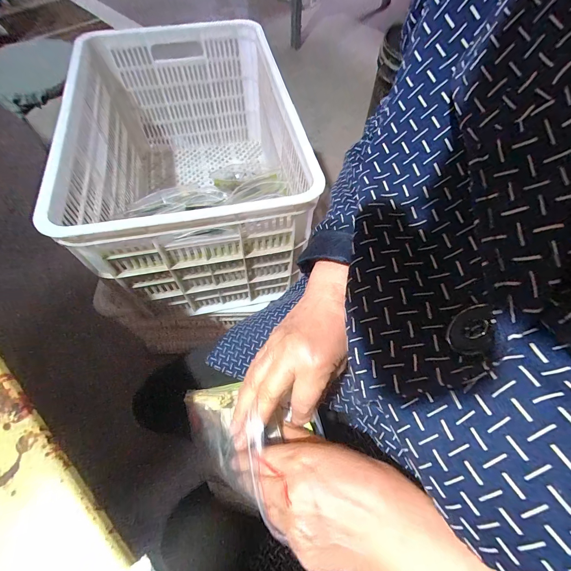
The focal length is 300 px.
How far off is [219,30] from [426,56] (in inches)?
29.11

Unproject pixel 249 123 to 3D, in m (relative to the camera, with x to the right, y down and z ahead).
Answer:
(-0.110, -0.488, 0.911)

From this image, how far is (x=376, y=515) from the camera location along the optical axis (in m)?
0.192

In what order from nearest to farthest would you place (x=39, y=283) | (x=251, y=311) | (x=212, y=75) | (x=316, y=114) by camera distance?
(x=251, y=311) < (x=212, y=75) < (x=39, y=283) < (x=316, y=114)

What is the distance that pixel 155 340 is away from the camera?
89.6 centimetres

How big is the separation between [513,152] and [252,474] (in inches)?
10.74

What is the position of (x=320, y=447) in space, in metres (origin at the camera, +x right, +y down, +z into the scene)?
(0.026, 0.123, 0.228)

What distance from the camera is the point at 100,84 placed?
72.4 cm

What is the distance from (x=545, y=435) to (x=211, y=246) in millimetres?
471

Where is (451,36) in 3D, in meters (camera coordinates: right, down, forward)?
(0.093, -0.140, 0.170)

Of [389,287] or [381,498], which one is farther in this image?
[381,498]

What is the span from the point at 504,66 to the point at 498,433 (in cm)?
15.6

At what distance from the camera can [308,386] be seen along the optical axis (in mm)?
246

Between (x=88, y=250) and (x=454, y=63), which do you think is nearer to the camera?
(x=454, y=63)

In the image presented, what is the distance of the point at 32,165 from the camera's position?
1432 mm

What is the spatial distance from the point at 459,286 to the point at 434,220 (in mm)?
42

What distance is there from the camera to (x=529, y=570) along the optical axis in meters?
0.109

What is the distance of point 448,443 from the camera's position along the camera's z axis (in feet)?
0.431

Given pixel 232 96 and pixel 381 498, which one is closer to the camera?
pixel 381 498

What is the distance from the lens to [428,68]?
0.178 m

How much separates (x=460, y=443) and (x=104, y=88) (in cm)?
96.7

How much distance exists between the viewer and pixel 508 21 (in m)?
0.134

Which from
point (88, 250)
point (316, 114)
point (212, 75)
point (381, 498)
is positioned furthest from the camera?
point (316, 114)
